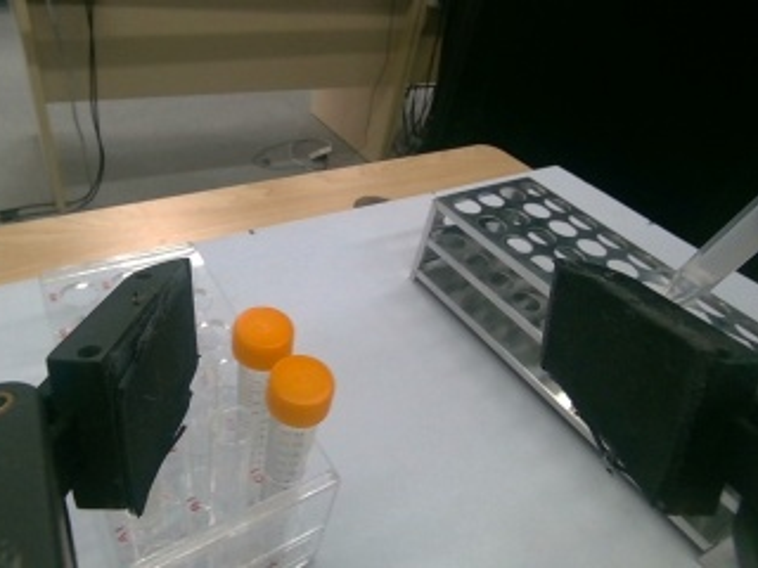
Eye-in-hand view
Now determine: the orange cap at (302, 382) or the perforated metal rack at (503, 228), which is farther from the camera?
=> the perforated metal rack
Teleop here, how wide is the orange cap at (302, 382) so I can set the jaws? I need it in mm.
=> 20 millimeters
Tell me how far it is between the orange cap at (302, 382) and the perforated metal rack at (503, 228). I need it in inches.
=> 9.2 inches
